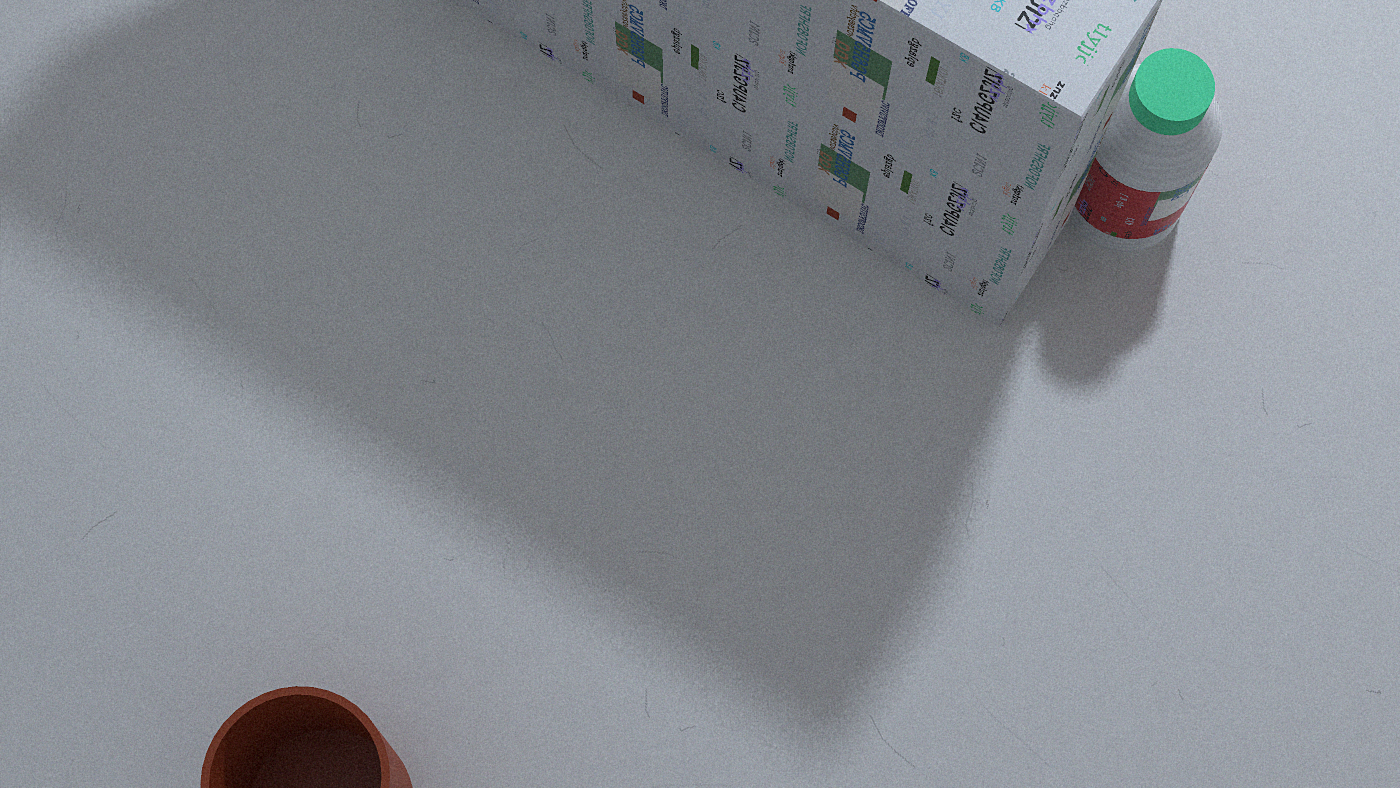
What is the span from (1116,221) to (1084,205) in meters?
0.016

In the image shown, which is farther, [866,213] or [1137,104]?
[866,213]

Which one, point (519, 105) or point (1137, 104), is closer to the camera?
point (1137, 104)

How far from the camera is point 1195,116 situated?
84.8 centimetres

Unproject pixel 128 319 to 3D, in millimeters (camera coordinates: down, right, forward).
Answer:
(-31, -235, 934)

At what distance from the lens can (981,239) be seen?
0.870 metres

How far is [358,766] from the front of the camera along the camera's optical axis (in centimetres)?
87.5

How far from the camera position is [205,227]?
0.947 m

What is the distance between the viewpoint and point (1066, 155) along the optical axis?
770 mm

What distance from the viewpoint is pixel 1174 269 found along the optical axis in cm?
94.4

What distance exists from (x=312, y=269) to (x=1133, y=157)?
336 mm

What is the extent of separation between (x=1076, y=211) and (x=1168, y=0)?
0.115 m

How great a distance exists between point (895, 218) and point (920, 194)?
3.5 centimetres

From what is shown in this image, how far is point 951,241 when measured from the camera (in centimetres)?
88.9

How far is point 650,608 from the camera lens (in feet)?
2.948

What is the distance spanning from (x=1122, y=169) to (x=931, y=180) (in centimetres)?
8.1

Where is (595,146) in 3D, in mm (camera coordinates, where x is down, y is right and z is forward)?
(-104, -44, 959)

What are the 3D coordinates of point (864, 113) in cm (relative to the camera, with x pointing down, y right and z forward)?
(-10.3, 6.0, 83.5)

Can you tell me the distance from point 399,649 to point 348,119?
9.04 inches

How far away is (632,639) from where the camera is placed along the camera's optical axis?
0.895 meters
